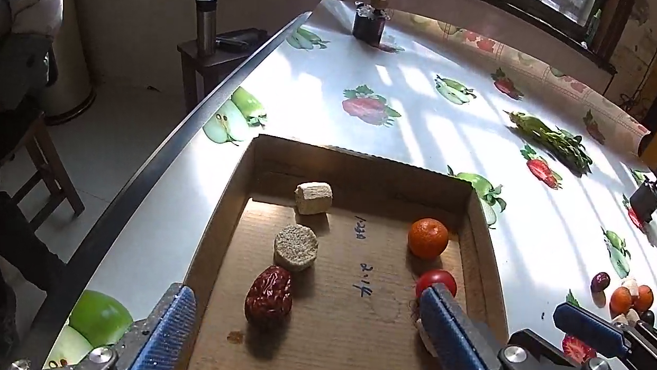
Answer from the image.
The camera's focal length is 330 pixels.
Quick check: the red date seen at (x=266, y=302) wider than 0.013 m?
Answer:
Yes.
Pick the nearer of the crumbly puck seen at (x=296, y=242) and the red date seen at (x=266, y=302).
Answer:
The red date.
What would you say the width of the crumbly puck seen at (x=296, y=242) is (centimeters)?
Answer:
2.9 cm.
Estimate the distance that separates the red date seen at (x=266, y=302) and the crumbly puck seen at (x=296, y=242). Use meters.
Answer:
0.048 m.
